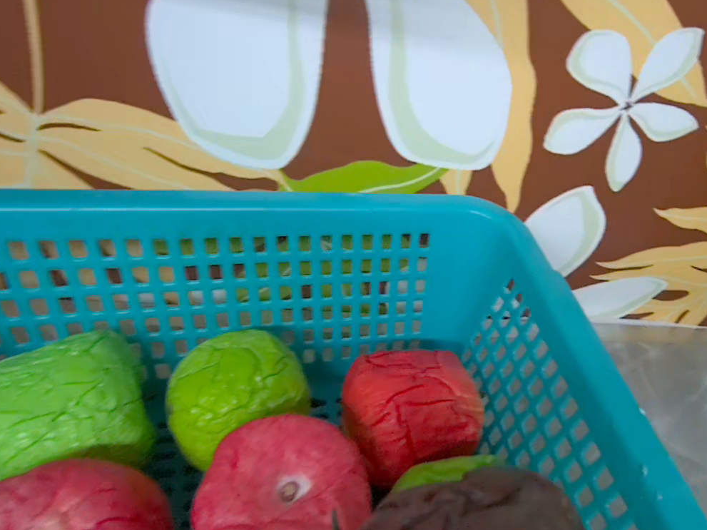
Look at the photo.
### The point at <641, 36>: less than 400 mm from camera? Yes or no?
yes

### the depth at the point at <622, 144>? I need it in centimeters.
28.1 cm

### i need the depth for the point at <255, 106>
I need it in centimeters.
28.3 cm

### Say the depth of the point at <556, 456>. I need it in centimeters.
19.5 cm

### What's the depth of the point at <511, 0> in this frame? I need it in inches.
9.4 in

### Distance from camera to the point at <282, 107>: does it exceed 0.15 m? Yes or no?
yes

